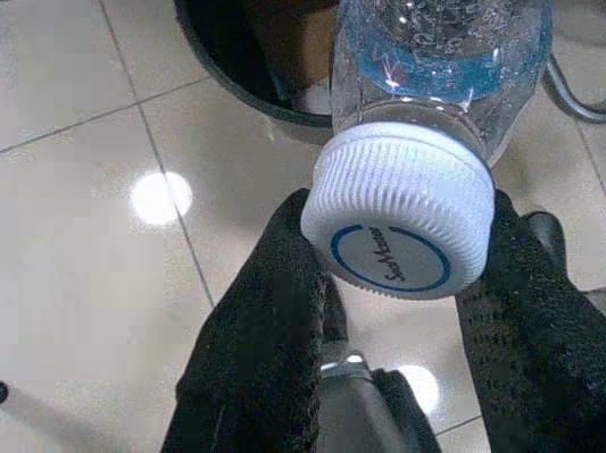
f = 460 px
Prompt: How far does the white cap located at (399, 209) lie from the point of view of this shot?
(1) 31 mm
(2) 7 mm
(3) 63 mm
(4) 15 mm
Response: 3

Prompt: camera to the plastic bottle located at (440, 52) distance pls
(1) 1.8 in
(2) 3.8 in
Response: 2

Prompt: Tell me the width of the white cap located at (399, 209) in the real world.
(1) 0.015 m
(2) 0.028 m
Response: 2

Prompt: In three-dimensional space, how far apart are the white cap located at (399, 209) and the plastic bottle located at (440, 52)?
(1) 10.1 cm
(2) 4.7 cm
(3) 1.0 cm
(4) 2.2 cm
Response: 2

